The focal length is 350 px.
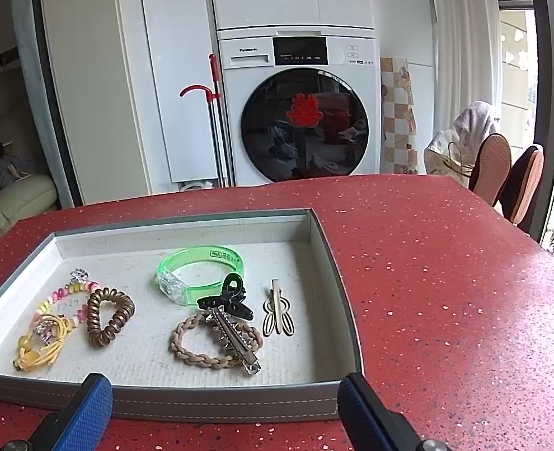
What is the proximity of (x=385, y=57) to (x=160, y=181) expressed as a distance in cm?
103.7

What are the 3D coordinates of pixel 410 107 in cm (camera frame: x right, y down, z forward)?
(57.5, -51.4, 133.7)

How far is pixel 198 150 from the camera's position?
135.5cm

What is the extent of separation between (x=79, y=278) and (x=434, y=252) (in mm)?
349

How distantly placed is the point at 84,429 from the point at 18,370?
0.611 feet

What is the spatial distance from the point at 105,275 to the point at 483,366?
336mm

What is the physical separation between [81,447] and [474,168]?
1044 mm

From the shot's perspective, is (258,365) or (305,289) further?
(305,289)

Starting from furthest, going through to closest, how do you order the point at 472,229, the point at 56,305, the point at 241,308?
the point at 472,229 > the point at 56,305 > the point at 241,308

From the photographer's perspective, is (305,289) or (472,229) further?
(472,229)

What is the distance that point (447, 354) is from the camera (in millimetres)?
210

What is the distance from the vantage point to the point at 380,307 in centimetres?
25.9

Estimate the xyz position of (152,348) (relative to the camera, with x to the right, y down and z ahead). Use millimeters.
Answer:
(-86, 84, 217)

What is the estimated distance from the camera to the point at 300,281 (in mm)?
288

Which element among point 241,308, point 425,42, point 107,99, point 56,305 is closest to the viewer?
point 241,308

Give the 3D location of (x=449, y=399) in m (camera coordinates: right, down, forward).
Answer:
(0.113, 0.101, 0.177)

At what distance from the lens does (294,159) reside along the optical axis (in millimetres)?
1346

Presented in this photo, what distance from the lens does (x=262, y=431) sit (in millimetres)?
164

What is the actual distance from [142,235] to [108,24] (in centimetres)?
87.2

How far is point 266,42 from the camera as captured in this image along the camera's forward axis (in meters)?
1.150

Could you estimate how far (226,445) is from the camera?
15.5 centimetres

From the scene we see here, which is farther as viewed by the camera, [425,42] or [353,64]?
[425,42]

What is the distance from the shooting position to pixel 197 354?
0.212 meters
